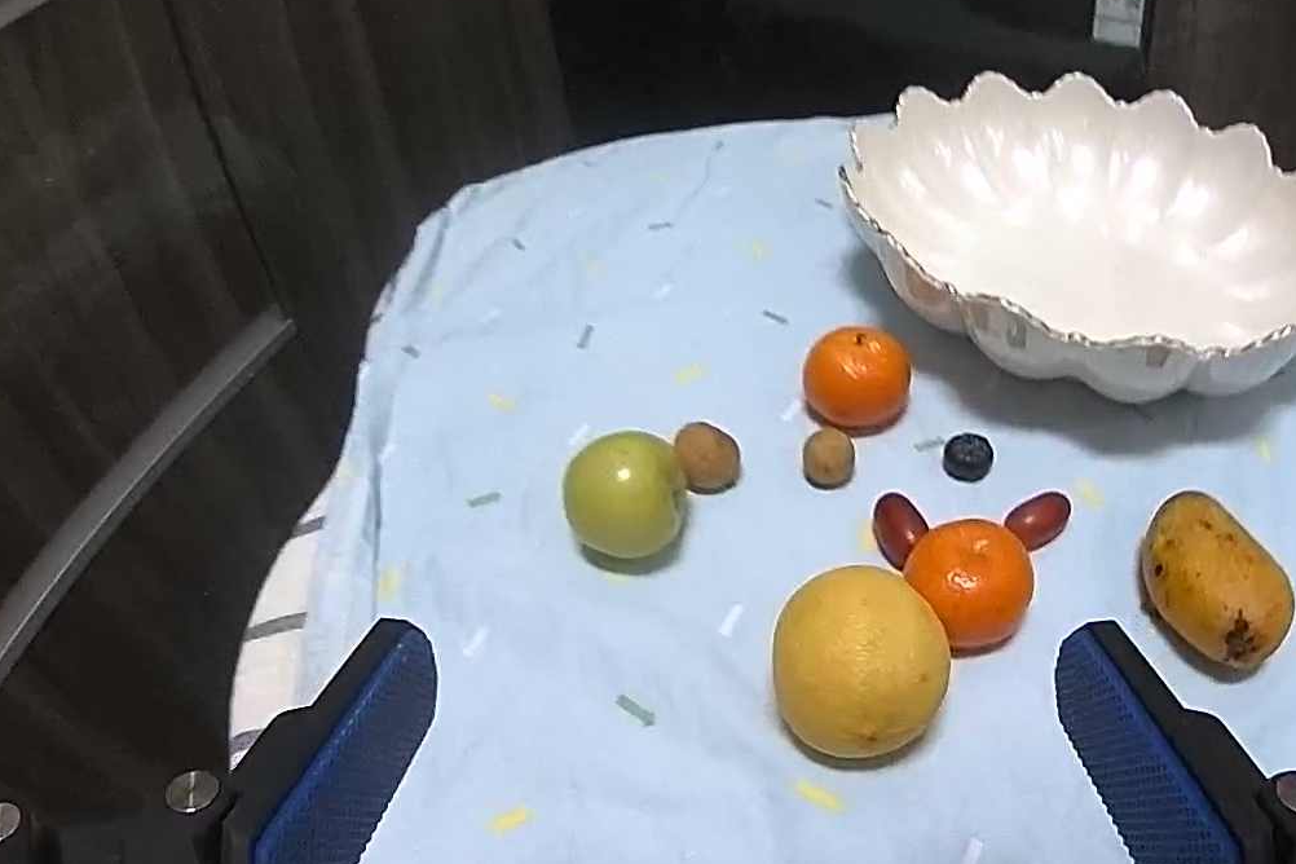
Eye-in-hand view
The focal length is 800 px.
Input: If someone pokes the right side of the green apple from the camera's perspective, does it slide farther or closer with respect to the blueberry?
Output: farther
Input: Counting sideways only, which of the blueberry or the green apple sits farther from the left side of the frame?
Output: the blueberry
